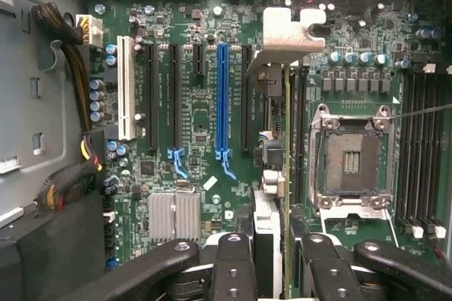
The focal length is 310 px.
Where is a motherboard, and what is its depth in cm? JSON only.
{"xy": [199, 138], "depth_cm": 27.3}
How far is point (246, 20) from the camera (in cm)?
26.8
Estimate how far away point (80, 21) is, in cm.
23.5
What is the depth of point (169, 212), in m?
0.27
